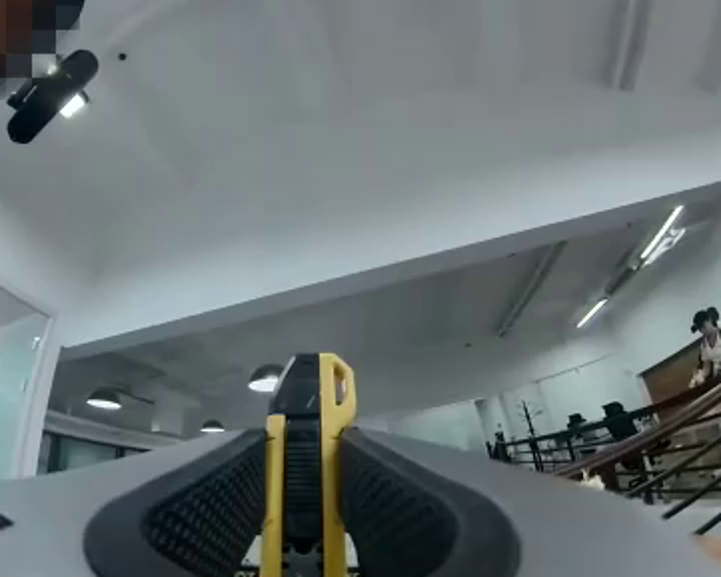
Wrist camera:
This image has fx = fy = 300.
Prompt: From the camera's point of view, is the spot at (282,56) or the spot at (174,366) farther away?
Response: The spot at (174,366).

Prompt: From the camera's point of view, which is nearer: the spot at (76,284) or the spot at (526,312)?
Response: The spot at (76,284).

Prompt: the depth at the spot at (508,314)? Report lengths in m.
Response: 6.37m.

